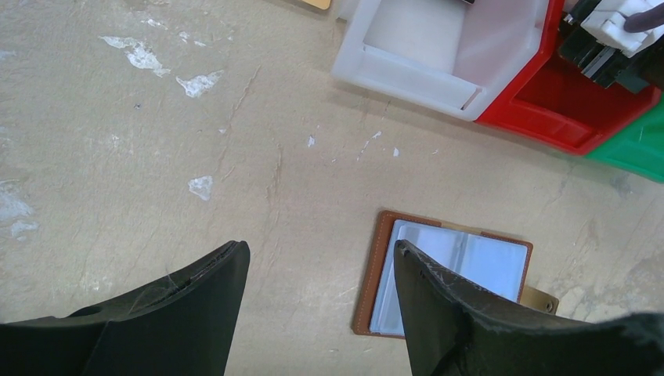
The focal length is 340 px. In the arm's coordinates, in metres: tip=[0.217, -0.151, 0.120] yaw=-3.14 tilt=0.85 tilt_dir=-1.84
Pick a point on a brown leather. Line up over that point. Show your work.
Brown leather: at (388, 215)
Going straight down, the gripper lands at: (282, 221)
Error right in the picture ≈ 0.085 m
Error up in the picture ≈ 0.003 m
Picture right, in the arm's axes = (cos(yaw), sin(yaw)) = (cos(-3.14), sin(-3.14)) = (-1.000, -0.002)
Picture up, in the arm's axes = (-sin(yaw), cos(yaw)) = (0.002, -1.000)
Move = error right · picture right + error up · picture up = 0.085 · (-1.000, -0.002) + 0.003 · (0.002, -1.000) = (-0.085, -0.003) m
Target = tip + move = (0.217, -0.151) + (-0.085, -0.003) = (0.132, -0.154) m
Distance to move = √((-0.085)² + (-0.003)²) = 0.085 m
Lined up before moving (within 0.02 m)? 0.085 ≥ 0.02, so no
